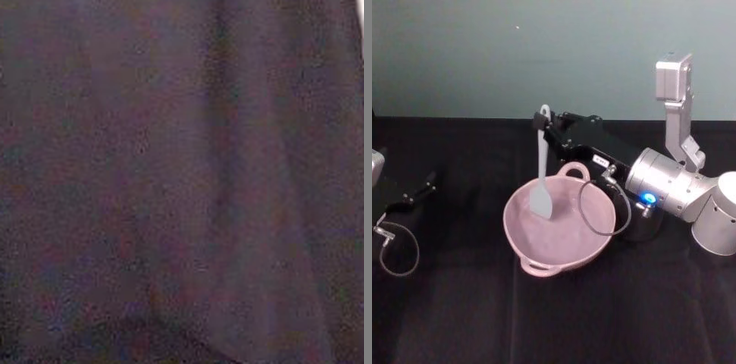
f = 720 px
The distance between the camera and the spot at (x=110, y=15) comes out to 0.800 m.
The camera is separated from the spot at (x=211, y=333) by 0.895 m.
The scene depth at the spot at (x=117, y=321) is 0.870 m.
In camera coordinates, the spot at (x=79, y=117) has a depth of 0.815 m.
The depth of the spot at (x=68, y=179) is 0.824 m.
